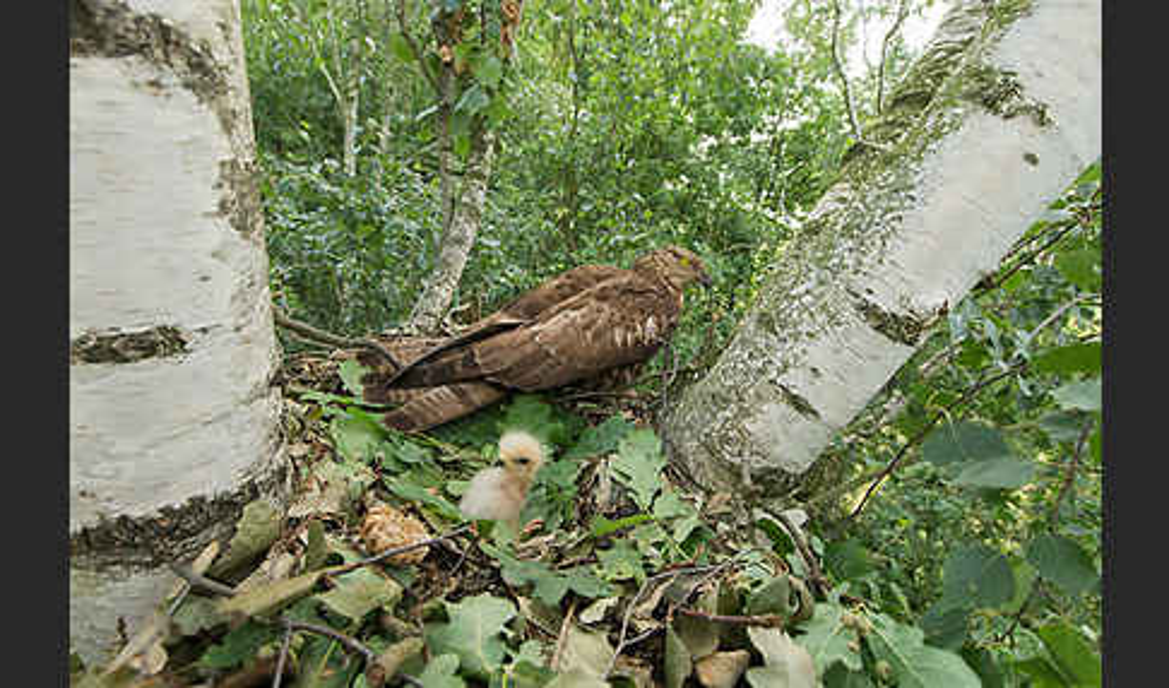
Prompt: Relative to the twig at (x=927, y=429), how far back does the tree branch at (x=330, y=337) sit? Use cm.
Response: It's 20.7 cm farther away.

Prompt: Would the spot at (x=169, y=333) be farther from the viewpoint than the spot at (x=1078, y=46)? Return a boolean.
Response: False

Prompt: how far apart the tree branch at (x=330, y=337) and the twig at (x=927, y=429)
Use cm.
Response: Roughly 77.9 cm in a straight line.

